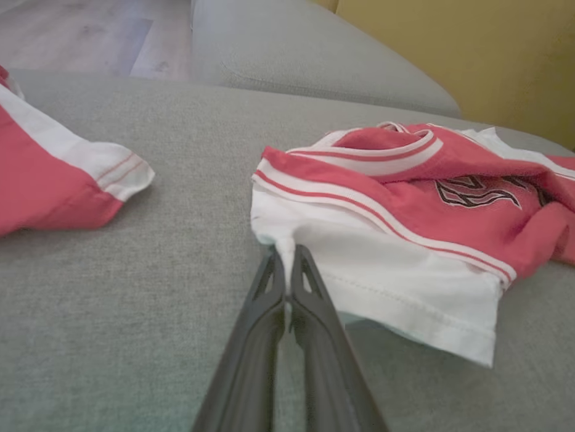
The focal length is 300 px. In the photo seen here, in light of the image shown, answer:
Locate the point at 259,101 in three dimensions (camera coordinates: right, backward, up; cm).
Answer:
(-3.0, -32.1, 11.9)

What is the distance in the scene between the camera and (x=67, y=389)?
10.0 cm

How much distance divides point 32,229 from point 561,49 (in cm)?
83.2

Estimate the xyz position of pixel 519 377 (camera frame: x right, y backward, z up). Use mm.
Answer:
(117, -144, -81)

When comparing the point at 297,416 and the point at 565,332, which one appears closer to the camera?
the point at 297,416

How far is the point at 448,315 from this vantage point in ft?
0.43

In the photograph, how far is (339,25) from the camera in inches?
38.00

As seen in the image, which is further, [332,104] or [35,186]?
[332,104]

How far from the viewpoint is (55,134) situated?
6.84 inches

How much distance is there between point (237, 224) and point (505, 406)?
15.9 cm

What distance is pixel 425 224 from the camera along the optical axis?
19.0 centimetres

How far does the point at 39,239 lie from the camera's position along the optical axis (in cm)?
13.6

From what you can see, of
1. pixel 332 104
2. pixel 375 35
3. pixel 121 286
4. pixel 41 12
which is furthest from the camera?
pixel 41 12

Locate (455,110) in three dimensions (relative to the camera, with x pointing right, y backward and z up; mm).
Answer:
(372, -672, 234)

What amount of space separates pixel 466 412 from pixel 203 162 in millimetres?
201

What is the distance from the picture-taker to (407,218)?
18.9 centimetres

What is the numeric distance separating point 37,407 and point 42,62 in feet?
4.90

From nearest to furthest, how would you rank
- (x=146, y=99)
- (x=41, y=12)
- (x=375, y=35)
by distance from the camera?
(x=146, y=99), (x=375, y=35), (x=41, y=12)

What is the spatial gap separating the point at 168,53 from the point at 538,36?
4.826 ft

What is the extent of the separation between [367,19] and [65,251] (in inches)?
52.37

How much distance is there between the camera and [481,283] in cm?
14.2

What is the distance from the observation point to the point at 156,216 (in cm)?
16.3
